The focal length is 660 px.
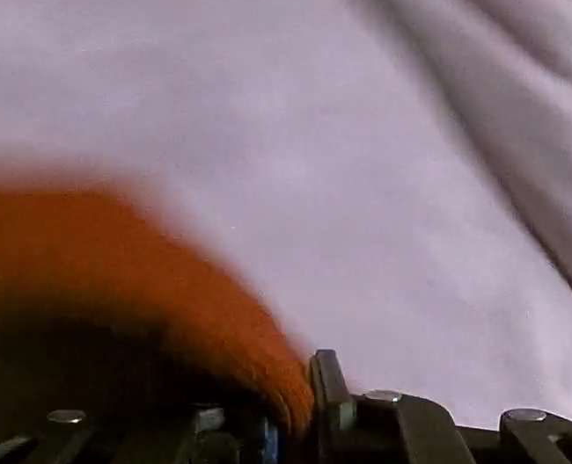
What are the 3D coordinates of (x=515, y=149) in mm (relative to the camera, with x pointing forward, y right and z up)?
(533, 195, 69)

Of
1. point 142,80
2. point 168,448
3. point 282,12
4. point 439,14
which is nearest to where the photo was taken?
point 168,448

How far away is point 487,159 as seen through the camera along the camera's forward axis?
54.2 centimetres

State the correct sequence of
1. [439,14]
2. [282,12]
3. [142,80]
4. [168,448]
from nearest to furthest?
[168,448] → [142,80] → [282,12] → [439,14]

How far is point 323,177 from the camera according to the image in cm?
32.8

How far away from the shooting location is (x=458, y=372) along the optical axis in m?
0.33

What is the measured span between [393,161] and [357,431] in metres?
0.32

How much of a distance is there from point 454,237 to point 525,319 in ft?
0.30

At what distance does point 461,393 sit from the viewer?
1.062ft

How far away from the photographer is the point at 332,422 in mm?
105

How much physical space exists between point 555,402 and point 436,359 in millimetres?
157

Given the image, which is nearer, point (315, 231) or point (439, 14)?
point (315, 231)

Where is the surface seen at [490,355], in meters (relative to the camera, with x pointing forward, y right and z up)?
(0.373, 0.121, -0.074)

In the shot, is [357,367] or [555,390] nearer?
[357,367]

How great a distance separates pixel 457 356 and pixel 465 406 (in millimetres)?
32

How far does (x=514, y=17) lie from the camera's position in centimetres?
54.3

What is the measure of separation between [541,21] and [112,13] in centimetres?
42.6

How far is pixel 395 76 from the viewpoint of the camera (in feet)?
1.61

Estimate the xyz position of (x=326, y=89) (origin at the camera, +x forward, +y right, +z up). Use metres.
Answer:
(0.389, 0.025, 0.086)

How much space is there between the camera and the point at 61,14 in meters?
0.25

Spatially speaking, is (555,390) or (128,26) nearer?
(128,26)

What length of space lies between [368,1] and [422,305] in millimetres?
309

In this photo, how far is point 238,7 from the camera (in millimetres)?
357
